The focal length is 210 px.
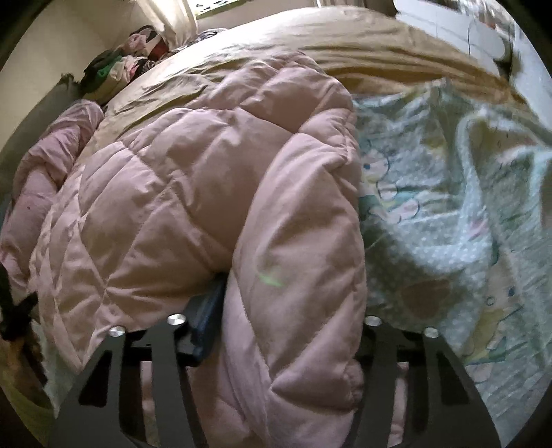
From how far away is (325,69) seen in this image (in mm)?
237

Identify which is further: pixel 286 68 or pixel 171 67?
pixel 171 67

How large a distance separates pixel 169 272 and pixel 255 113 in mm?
104

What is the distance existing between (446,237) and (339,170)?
0.100 metres

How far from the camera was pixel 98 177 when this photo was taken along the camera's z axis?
13.3cm

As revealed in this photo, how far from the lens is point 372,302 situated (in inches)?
4.45

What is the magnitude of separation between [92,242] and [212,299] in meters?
0.101

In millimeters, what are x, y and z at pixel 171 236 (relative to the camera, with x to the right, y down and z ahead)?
(-50, 5, 96)

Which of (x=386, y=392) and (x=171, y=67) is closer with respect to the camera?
(x=386, y=392)

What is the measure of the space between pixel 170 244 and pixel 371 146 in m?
0.180

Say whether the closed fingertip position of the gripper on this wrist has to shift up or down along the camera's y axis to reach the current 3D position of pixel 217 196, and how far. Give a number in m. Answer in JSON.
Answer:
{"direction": "up", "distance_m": 0.051}

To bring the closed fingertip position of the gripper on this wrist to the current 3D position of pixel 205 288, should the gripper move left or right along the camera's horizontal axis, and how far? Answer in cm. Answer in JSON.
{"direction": "left", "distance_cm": 3.7}

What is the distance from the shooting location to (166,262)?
94mm

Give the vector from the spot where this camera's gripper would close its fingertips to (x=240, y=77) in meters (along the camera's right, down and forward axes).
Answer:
(-0.028, -0.155, 0.007)

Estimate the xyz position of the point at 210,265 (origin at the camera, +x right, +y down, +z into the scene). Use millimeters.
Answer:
(-32, 20, 103)

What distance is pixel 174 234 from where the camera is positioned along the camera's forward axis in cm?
9.6

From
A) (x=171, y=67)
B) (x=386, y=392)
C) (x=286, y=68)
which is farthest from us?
(x=171, y=67)

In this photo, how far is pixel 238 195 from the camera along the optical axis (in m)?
0.102

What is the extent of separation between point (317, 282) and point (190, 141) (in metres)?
0.107

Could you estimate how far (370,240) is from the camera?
125mm

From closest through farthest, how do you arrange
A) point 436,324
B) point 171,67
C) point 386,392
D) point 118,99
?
point 386,392 < point 436,324 < point 171,67 < point 118,99

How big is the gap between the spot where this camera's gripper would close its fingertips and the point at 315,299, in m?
0.071

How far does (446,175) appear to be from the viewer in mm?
128

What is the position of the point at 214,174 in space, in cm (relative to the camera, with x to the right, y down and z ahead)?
(-3.0, -2.6, 10.3)

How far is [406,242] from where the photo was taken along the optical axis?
11.4 centimetres

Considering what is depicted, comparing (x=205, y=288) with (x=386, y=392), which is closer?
(x=386, y=392)
